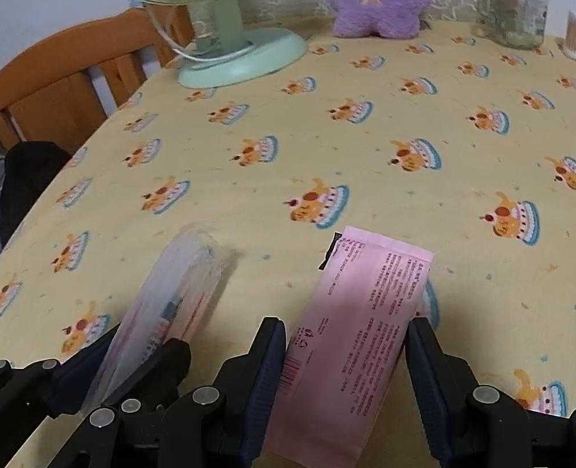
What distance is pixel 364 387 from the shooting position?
0.344 feet

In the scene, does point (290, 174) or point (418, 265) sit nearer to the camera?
point (418, 265)

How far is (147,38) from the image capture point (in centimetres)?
55.5

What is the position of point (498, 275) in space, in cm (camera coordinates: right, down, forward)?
(10.3, 2.1, 15.2)

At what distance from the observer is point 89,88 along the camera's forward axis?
2.231ft

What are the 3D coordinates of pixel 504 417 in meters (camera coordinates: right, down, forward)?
(0.046, 0.041, 0.060)

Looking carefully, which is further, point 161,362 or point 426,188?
point 426,188

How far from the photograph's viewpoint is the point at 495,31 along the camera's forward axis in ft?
1.179

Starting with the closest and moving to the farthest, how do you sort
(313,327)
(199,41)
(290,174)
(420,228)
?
(313,327) < (420,228) < (290,174) < (199,41)

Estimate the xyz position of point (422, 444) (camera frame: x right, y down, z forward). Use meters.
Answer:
(0.048, 0.081, 0.111)

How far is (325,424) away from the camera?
10.2 centimetres

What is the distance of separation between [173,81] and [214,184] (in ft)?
0.874

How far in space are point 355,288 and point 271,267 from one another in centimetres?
6.8

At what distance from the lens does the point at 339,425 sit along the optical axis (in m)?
0.101

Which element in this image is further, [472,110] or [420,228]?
[472,110]

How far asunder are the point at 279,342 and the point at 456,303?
0.290 feet

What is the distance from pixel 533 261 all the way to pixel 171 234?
212mm

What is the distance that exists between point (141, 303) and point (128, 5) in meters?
0.661

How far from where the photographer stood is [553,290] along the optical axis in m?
0.137

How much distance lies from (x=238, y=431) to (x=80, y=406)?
86 mm

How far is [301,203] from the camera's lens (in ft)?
0.702

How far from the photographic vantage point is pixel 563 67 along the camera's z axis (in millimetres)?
305

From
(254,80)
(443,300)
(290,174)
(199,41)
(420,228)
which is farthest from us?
(199,41)
